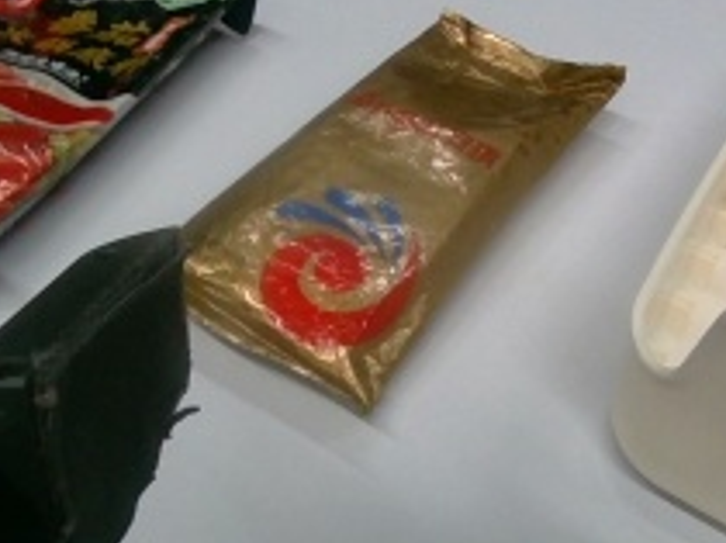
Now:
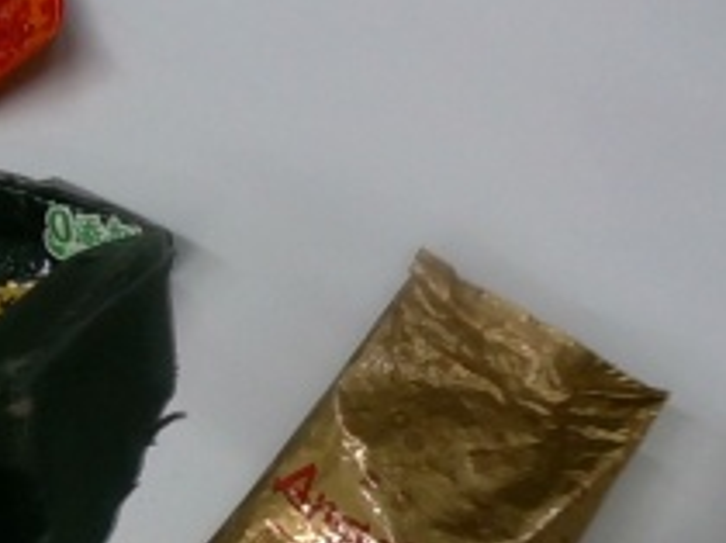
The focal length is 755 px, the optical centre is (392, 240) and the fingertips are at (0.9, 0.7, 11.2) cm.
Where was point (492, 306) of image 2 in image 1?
[494, 42]
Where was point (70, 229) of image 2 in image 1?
out of view
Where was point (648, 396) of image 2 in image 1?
[610, 75]
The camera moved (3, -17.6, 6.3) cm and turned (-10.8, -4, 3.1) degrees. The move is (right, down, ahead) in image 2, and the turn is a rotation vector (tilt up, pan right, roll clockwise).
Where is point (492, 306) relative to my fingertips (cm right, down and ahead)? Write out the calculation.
Same point in image 1: (494, 42)
Lens distortion: small
Without the rotation = (494, 42) rotated by (10.8, 4, -3.1) degrees = (542, -131)
Disparity in y = -131 − 306 = -437 px
Pixels from centre = -131 − 240 = -371 px
Depth = (focal length × move down − pixels from centre × move ahead) ÷ disparity = (755 × (-17.6) − (-371) × 6.3) ÷ (-437) = (-13288 − (-2337.3)) ÷ (-437) = -10950.7 ÷ (-437) = 25.1 cm
Right of the camera = (x − centre x) × depth ÷ focal length = (492 − 392) × 25.1 ÷ 755 = 3.3 cm
Down from the camera = (y − centre y) × depth ÷ focal length = (306 − 240) × 25.1 ÷ 755 = 2.2 cm
From the fingertips = (right, down, depth) − fingertips = (3.3, 2.2, 25.1) − (0.9, 0.7, 11.2) = (2.4, 1.5, 13.9) cm
Is that point where the fingertips would close? no
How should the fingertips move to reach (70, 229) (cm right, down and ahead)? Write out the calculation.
Same point in image 1: out of view, so can't triangulate
Depth ≈ 26.7 cm
Right of the camera = (x − centre x) × depth ÷ focal length = (70 − 392) × 26.7 ÷ 755 = -11.4 cm
Down from the camera = (y − centre y) × depth ÷ focal length = (229 − 240) × 26.7 ÷ 755 = -0.4 cm
From the fingertips = (right, down, depth) − fingertips = (-11.4, -0.4, 26.7) − (0.9, 0.7, 11.2) = (-12.3, -1.1, 15.5) cm
Is that point where the fingertips would close? no
